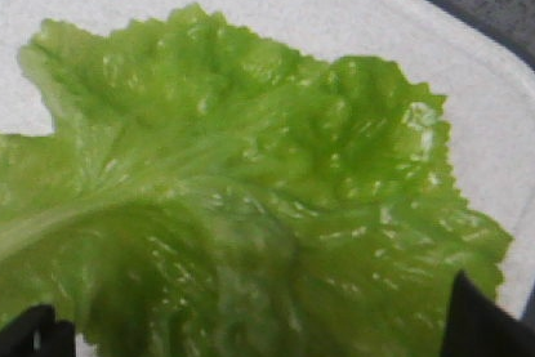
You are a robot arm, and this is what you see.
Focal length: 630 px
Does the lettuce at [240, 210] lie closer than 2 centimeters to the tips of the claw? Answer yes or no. No.
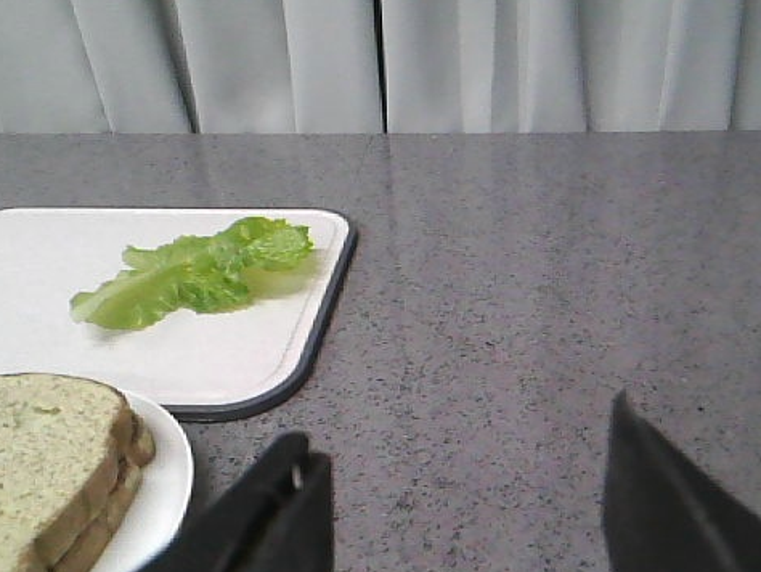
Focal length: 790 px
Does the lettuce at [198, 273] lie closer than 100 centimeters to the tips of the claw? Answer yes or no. Yes.
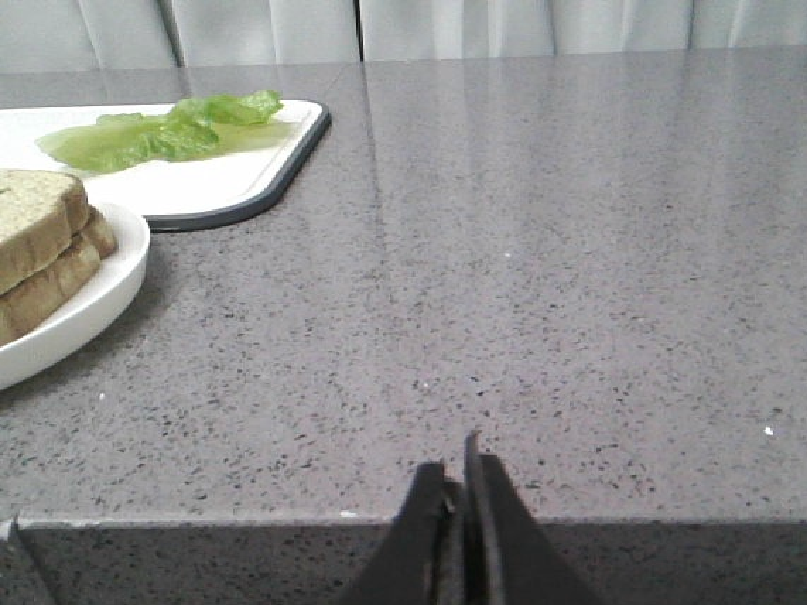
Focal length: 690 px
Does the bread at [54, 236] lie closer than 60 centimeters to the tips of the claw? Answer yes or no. Yes.
